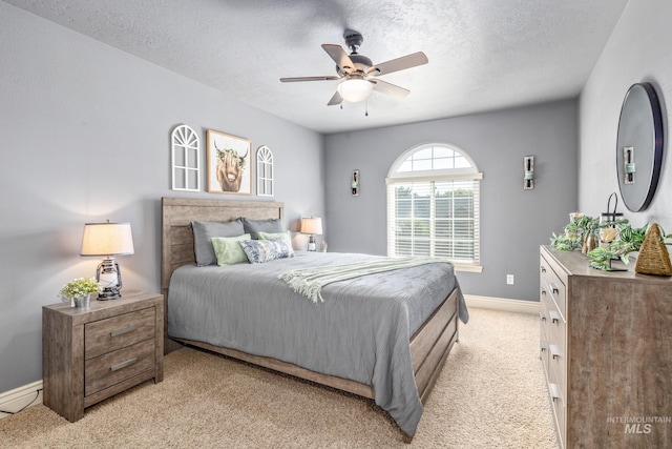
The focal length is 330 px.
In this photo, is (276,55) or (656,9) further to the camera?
(276,55)

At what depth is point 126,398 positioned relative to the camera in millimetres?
2338

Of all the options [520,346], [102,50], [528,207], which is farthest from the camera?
[528,207]

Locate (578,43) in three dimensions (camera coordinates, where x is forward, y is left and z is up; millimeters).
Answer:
(2701, -1970, 1470)

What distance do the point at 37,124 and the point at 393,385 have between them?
2958 millimetres

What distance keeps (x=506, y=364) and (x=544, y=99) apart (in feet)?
10.2

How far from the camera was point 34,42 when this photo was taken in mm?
2316

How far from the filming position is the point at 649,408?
134 centimetres

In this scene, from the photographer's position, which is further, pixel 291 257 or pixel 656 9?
pixel 291 257

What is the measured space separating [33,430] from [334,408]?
1.83 meters

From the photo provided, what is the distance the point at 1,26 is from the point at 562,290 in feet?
12.2

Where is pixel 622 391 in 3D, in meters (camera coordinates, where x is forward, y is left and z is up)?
(1.37, -1.18, -0.69)

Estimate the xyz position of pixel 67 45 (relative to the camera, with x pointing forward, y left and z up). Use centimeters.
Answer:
(249, 202, 134)

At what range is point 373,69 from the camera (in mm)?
2443

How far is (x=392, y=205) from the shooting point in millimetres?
5277

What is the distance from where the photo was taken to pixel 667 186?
64.7 inches

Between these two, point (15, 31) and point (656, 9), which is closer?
point (656, 9)

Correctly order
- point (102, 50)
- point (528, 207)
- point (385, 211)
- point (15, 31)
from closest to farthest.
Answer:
1. point (15, 31)
2. point (102, 50)
3. point (528, 207)
4. point (385, 211)

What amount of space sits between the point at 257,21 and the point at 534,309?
4.41m

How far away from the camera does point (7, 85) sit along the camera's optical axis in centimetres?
220

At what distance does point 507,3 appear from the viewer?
219cm

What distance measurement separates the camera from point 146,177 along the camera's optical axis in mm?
3049

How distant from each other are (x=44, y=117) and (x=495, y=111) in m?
4.74
